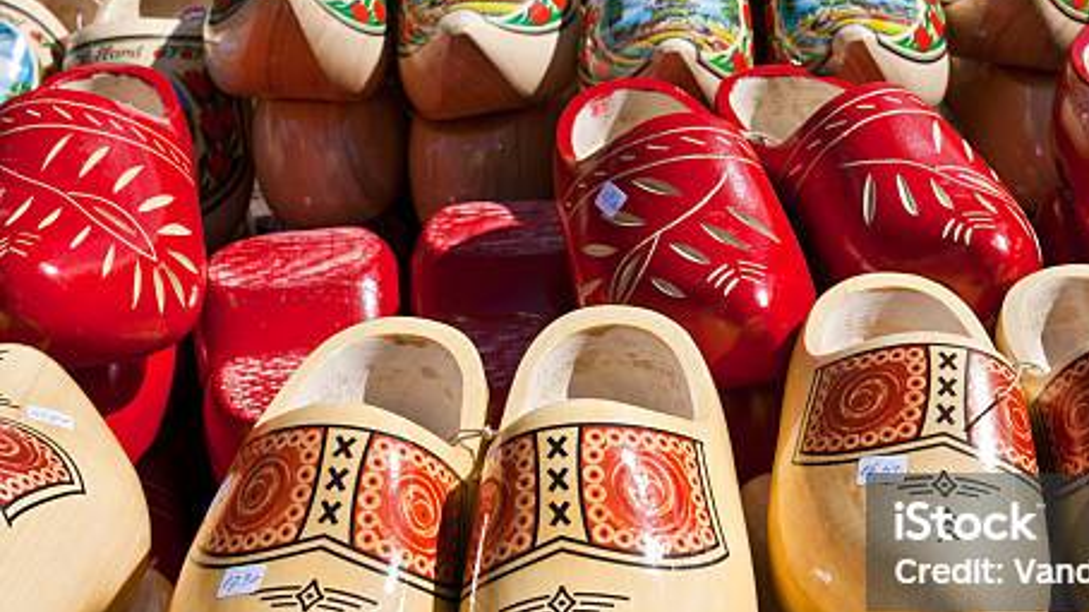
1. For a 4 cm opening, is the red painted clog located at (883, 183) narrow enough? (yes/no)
No.
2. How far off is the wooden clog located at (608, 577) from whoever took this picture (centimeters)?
84.5
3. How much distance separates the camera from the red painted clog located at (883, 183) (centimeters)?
104.2
